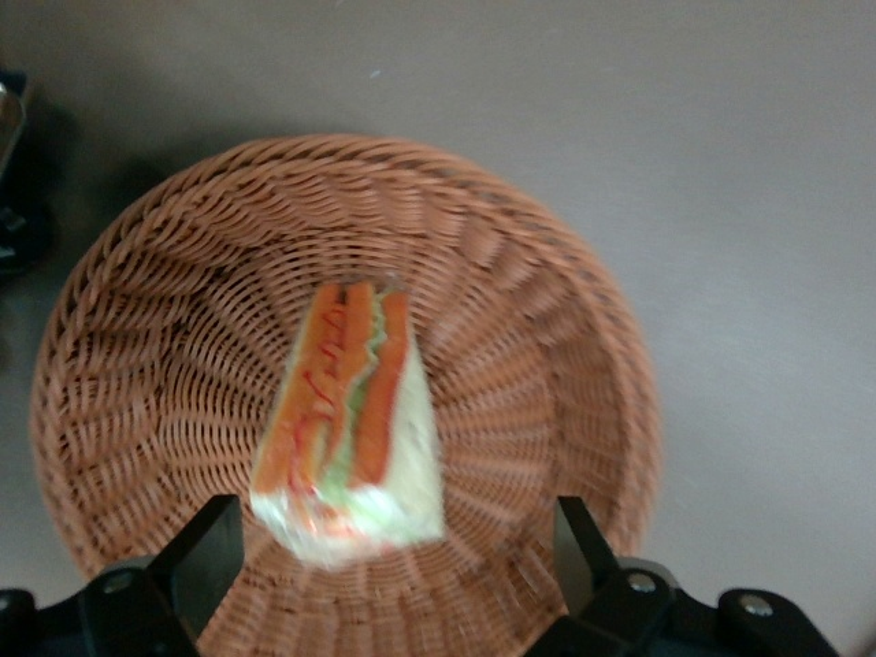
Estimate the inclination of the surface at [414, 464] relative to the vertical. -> ~23 deg
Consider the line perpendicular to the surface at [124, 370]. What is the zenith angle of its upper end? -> ~54 deg
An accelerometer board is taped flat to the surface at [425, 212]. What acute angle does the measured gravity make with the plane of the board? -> ~30 deg
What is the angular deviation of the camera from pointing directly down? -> ~12 deg
